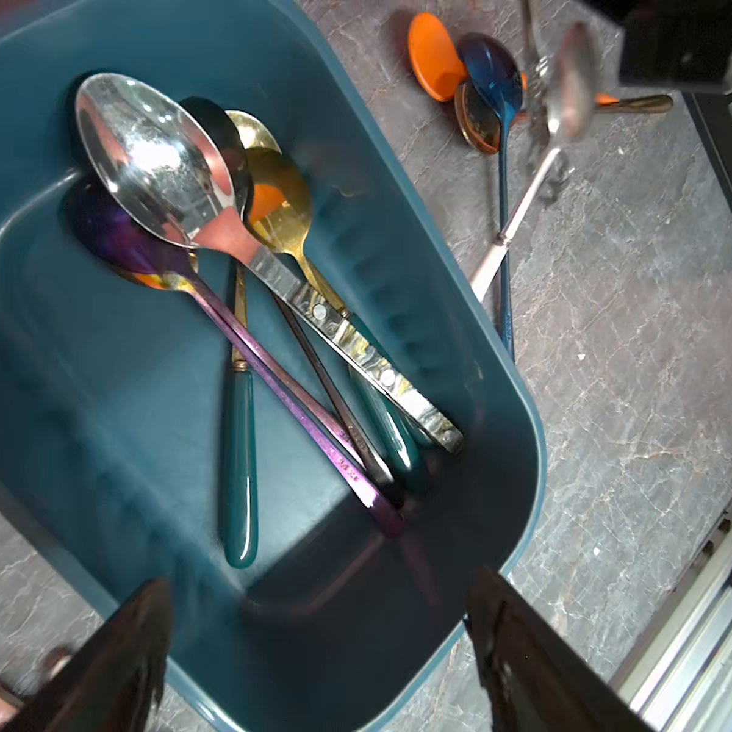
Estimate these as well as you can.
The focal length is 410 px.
From the fingertips, the distance to the smaller group @ (491,69) comes to 267 mm.
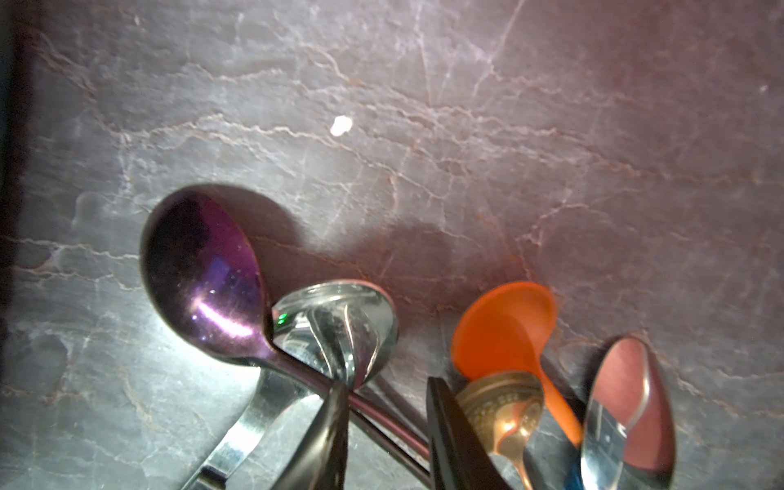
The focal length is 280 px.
From the fingertips, the distance to the silver spoon @ (339,327) comes to 28 mm.
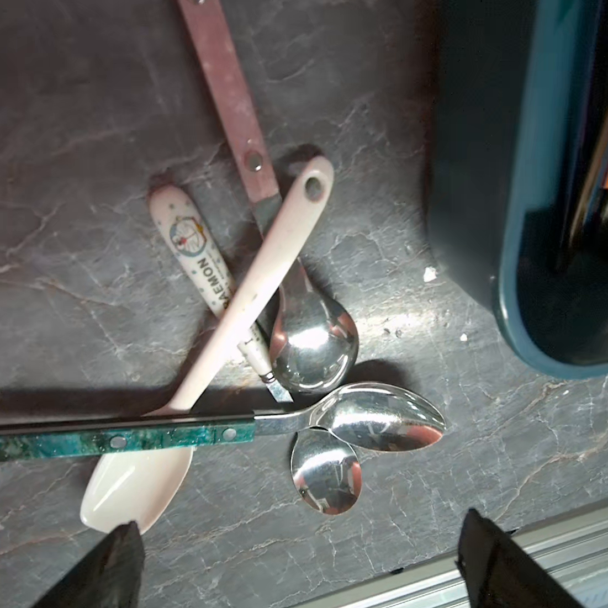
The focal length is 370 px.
From the fingertips, the distance to the red-handled spoon @ (225,87) comes to 128 mm.
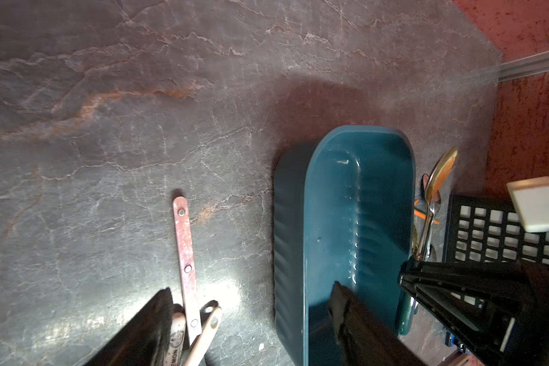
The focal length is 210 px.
From the fingertips, the distance to the pink handle comes to 96 mm.
